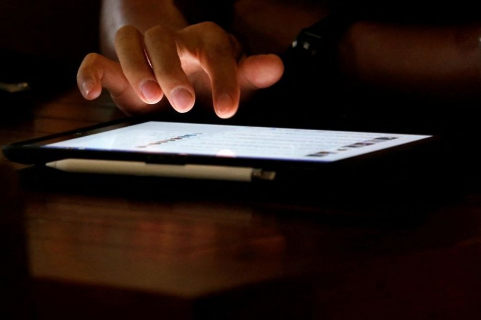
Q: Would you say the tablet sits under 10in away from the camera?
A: No.
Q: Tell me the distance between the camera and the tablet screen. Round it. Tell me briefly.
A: 24in from the camera.
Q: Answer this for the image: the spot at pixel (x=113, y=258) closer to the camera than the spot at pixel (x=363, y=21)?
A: Yes.
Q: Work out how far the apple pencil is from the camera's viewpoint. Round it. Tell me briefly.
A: 23in from the camera.
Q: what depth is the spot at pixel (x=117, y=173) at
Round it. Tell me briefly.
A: Looks like 23in.
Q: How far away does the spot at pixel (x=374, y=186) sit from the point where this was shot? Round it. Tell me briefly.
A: Close to 22in.
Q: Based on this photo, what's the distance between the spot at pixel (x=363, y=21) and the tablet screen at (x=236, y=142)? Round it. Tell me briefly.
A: Straight line: 14in.
